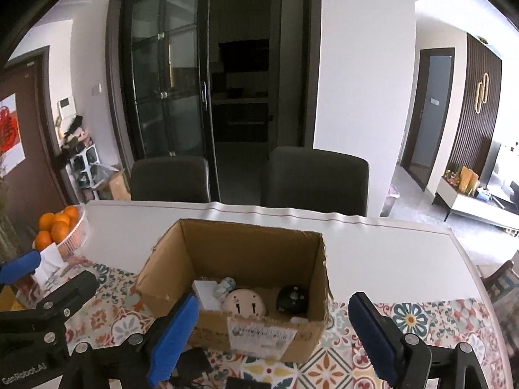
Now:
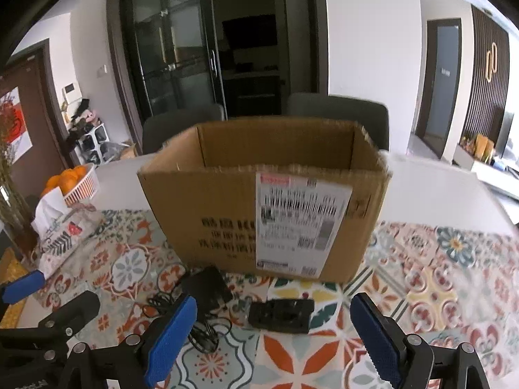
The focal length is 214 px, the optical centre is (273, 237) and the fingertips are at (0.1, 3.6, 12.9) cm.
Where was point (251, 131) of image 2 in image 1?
[228, 234]
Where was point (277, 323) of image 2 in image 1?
out of view
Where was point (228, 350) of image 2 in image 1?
out of view
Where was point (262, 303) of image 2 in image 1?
[235, 378]
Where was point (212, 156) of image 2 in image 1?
[195, 246]
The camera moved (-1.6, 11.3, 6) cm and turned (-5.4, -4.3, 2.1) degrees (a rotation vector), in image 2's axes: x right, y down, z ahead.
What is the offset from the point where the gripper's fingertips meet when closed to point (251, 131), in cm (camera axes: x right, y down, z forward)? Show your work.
Same point in image 1: (228, 234)
Lens distortion: too large to triangulate
Depth ≈ 27.3 cm
Right of the camera ≈ -3.0 cm
Down from the camera ≈ -14.8 cm
Offset = (right, down, depth) − fingertips = (-3.0, -14.8, 27.3) − (0.1, 3.6, 12.9) = (-3.1, -18.4, 14.4) cm
Between the fingers? no
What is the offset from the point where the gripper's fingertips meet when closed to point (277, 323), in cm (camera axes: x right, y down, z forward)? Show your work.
Same point in image 1: out of view, so can't triangulate
Depth ≈ 20.8 cm
Right of the camera ≈ 0.5 cm
Down from the camera ≈ 8.9 cm
Offset = (right, down, depth) − fingertips = (0.5, 8.9, 20.8) − (0.1, 3.6, 12.9) = (0.4, 5.3, 7.9) cm
Between the fingers? no
